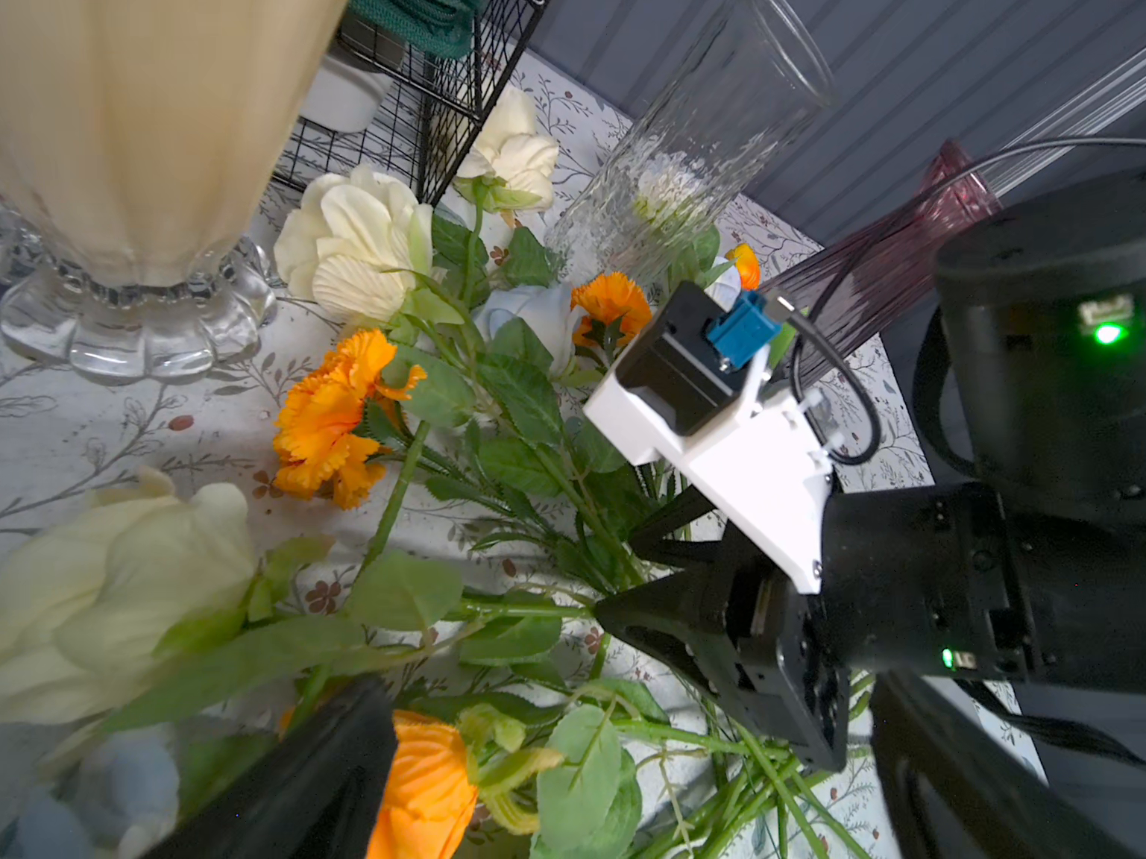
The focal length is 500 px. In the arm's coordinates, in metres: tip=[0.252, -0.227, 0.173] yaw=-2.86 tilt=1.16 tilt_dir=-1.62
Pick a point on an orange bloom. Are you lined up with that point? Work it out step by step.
Orange bloom: at (431, 795)
Going straight down, the gripper lands at: (434, 725)
Offset right in the image ≈ 0.000 m
Offset up in the image ≈ -0.018 m
Image right, in the arm's axes = (cos(yaw), sin(yaw)) = (cos(-2.86), sin(-2.86)) = (-0.961, -0.278)
Image up, in the arm's axes = (-sin(yaw), cos(yaw)) = (0.278, -0.961)
Move = offset right · image right + offset up · image up = 0.000 · (-0.961, -0.278) + (-0.018) · (0.278, -0.961) = (-0.005, 0.017) m
Target = tip + move = (0.252, -0.227) + (-0.005, 0.017) = (0.247, -0.210) m
Distance to move = √((-0.005)² + 0.017²) = 0.018 m
Lined up (within 0.02 m)? 0.018 < 0.02, so yes
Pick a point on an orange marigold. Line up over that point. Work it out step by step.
Orange marigold: at (322, 450)
Going straight down, the gripper lands at: (434, 725)
Offset right in the image ≈ -0.057 m
Offset up in the image ≈ 0.087 m
Image right, in the arm's axes = (cos(yaw), sin(yaw)) = (cos(-2.86), sin(-2.86)) = (-0.961, -0.278)
Image up, in the arm's axes = (-sin(yaw), cos(yaw)) = (0.278, -0.961)
Move = offset right · image right + offset up · image up = -0.057 · (-0.961, -0.278) + 0.087 · (0.278, -0.961) = (0.079, -0.068) m
Target = tip + move = (0.252, -0.227) + (0.079, -0.068) = (0.331, -0.295) m
Distance to move = √(0.079² + (-0.068)²) = 0.104 m
Lined up already (within 0.02 m)? 0.104 ≥ 0.02, so no
